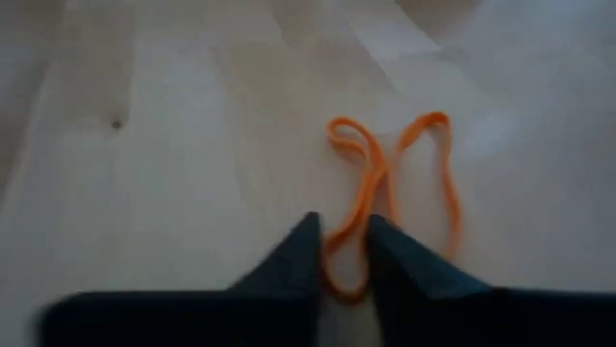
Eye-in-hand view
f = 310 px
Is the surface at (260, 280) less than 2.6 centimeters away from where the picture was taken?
No.
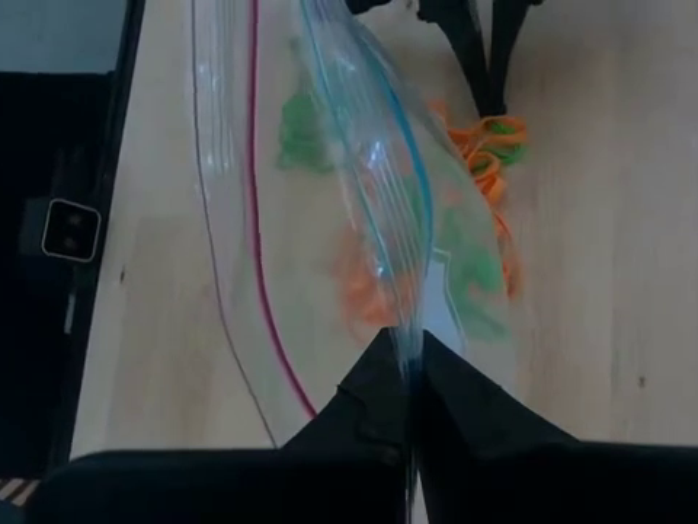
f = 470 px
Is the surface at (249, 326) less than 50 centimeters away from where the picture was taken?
Yes.
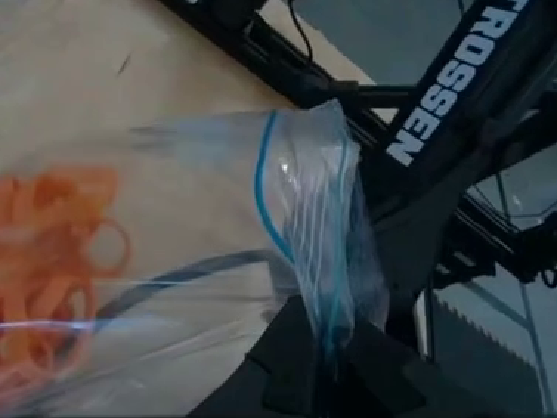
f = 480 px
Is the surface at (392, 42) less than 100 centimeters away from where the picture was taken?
No.
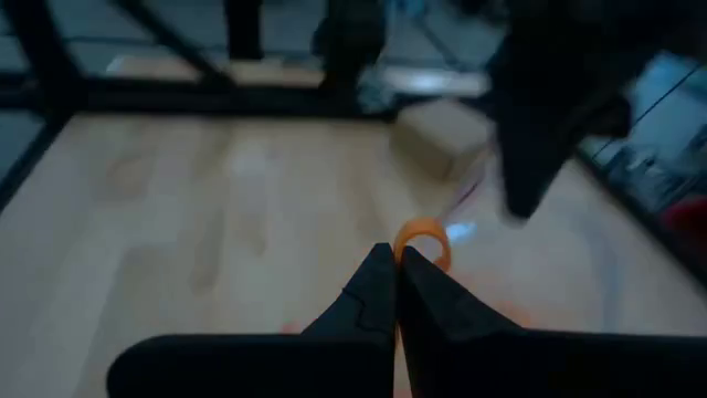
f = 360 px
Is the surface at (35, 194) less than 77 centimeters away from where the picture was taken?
Yes.
